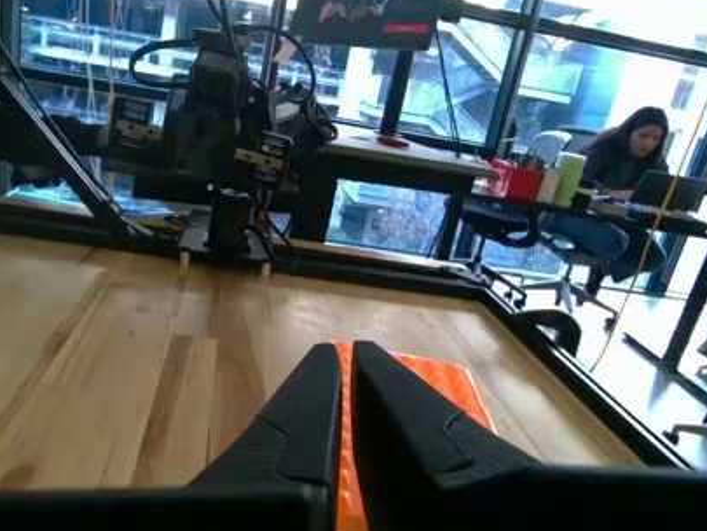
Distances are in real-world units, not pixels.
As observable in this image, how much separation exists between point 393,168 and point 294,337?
1.971 feet

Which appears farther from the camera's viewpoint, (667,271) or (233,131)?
(667,271)

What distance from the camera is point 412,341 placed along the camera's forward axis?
24.75 inches

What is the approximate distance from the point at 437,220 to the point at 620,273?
0.97m

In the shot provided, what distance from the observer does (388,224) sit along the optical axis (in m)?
2.83

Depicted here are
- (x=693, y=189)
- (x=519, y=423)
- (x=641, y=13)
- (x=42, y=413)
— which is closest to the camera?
(x=42, y=413)

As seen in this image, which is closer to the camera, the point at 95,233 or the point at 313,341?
the point at 313,341

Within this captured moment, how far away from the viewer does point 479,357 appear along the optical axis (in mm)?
628

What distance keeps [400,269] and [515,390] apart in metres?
0.30

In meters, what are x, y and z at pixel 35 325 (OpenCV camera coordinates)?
(-0.281, 0.053, 0.470)

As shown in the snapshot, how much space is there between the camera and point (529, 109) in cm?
335.2

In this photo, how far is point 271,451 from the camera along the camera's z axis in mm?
64

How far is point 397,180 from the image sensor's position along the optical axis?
1108 millimetres

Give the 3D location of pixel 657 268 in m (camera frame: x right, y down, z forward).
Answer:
(1.501, 0.014, 3.007)

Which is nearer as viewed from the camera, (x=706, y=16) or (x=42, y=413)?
(x=42, y=413)

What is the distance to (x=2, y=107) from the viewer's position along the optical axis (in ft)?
2.02

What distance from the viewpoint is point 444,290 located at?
806 millimetres

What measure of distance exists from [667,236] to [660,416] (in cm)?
106.9

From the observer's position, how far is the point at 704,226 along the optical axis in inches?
106.97

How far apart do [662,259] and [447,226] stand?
3.654 feet

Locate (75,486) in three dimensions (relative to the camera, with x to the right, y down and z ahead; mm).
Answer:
(-162, 129, 311)

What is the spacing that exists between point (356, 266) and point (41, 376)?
19.12 inches

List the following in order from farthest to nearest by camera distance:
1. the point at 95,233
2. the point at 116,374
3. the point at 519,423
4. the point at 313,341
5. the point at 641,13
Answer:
the point at 641,13 > the point at 95,233 > the point at 313,341 > the point at 519,423 > the point at 116,374
